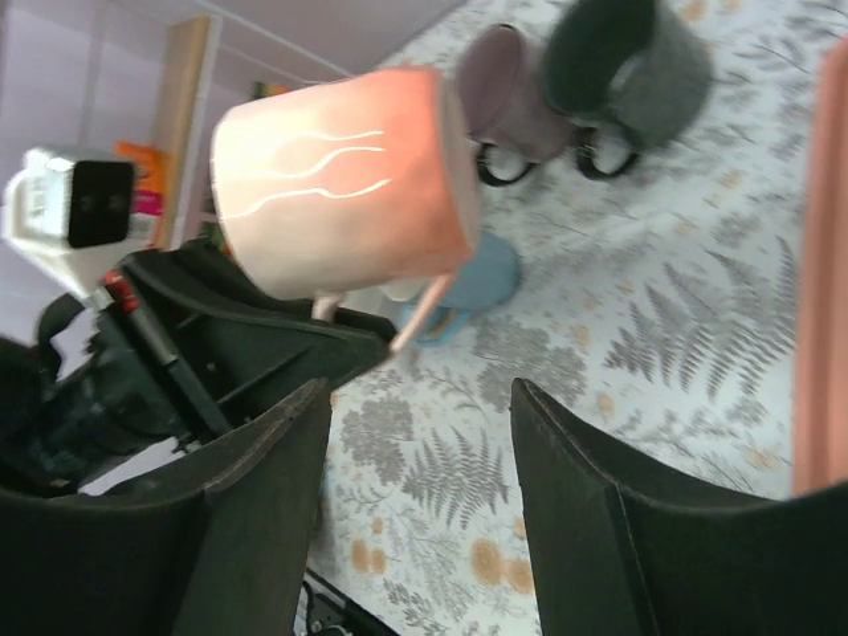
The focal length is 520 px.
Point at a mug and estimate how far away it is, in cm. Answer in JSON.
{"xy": [346, 186], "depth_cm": 18.5}
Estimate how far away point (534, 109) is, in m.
0.41
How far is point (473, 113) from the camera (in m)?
0.44
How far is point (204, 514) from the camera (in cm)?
6.6
